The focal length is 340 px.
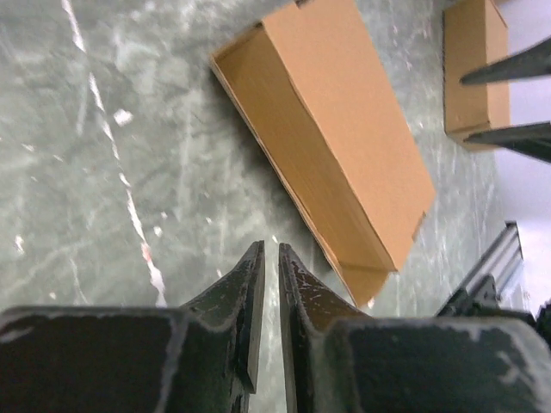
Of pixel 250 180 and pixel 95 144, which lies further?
pixel 250 180

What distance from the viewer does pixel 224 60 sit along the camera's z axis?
0.187 metres

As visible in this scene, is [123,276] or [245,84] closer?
[123,276]

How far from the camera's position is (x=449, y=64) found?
437 millimetres

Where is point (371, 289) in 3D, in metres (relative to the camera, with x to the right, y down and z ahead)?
(0.067, 0.056, 0.232)

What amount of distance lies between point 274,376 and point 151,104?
184 millimetres

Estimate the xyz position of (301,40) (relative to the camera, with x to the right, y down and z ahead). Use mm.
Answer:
(15, -92, 183)

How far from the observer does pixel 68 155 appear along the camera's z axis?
0.497 feet

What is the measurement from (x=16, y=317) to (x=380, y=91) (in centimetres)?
23.8

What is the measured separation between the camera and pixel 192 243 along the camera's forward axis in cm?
18.9

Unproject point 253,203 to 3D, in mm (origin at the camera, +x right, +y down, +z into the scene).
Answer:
(-14, -3, 219)

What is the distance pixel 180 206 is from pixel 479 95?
39.7 cm

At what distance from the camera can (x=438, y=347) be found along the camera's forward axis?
0.038 meters

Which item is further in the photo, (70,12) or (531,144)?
(531,144)

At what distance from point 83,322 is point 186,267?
0.149 meters

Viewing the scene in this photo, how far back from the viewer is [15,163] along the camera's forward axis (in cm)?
13.9

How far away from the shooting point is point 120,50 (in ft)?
0.556

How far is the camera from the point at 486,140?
246 mm

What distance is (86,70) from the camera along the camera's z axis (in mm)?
159

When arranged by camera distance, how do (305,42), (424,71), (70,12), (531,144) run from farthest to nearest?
(424,71) → (531,144) → (305,42) → (70,12)

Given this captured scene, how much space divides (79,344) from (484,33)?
52.2 cm

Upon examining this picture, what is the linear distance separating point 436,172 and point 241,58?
31.2 centimetres

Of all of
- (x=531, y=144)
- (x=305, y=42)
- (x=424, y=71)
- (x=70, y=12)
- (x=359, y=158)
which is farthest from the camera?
(x=424, y=71)
